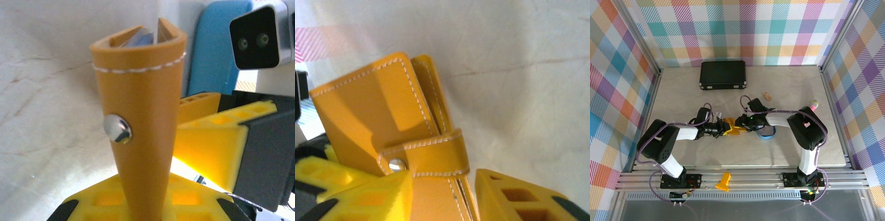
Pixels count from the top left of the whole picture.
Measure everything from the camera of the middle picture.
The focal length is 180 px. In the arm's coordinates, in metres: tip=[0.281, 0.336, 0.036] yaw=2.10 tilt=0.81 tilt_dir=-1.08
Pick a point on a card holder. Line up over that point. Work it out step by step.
Card holder: at (373, 115)
Where the gripper would land: (443, 179)
Gap right in the image ≈ -0.035 m
Gap up in the image ≈ 0.030 m
Image right, in the arm's axes = (cos(yaw), sin(yaw)) = (cos(2.10), sin(2.10)) = (-0.505, 0.863)
Image up, in the arm's axes = (-sin(yaw), cos(yaw)) = (-0.863, -0.505)
Move = gap right × image right + gap up × image up = -0.035 × (-0.505, 0.863) + 0.030 × (-0.863, -0.505) = (-0.008, -0.045) m
Target = tip + move = (0.281, 0.336) + (-0.008, -0.045) = (0.273, 0.291) m
Length of the move = √((-0.008)² + (-0.045)²) = 0.046 m
Already lined up (within 0.02 m)? 0.046 ≥ 0.02, so no
